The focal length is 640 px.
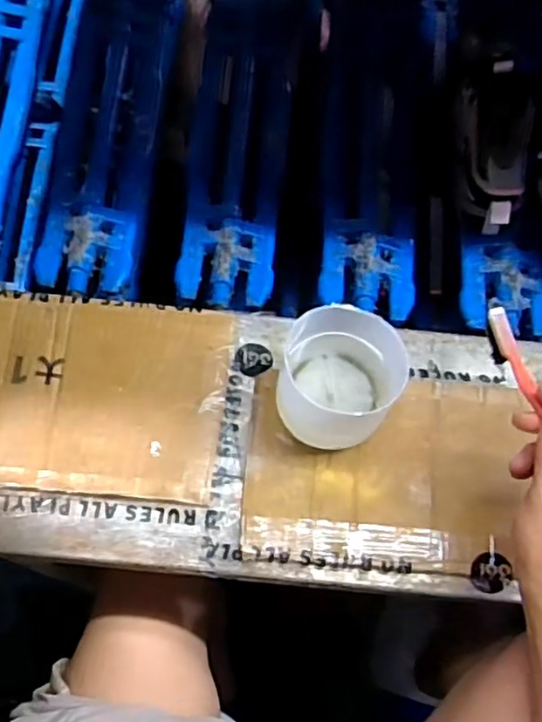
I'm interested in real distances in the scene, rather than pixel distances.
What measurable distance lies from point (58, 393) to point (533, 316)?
17.86 inches

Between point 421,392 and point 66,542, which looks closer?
point 66,542

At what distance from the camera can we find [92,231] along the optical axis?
0.65 meters

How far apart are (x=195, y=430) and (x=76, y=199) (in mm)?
304

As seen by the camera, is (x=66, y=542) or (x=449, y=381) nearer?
(x=66, y=542)

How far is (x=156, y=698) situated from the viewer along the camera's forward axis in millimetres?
562

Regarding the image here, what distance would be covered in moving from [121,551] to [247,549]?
104 mm

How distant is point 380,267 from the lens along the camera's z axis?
658mm

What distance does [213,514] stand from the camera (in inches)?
20.25

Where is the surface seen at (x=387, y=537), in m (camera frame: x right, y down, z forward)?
(0.096, 0.147, 0.510)

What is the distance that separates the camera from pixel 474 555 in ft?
1.67

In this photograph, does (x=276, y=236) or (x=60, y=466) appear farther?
(x=276, y=236)

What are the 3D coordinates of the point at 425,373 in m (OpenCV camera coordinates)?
(0.136, 0.016, 0.580)

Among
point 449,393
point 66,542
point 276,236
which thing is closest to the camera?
point 66,542

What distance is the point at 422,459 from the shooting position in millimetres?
544

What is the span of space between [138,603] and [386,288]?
398mm

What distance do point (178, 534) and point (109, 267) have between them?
27.9 centimetres

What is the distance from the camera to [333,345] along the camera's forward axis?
1.835ft

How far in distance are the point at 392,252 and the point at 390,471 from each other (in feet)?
0.78

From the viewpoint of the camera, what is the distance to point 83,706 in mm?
514

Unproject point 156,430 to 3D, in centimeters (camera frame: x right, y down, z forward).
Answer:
(-9.7, 6.2, 53.7)

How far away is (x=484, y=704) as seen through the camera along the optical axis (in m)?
0.46

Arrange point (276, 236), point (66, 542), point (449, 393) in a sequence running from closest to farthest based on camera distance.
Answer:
1. point (66, 542)
2. point (449, 393)
3. point (276, 236)
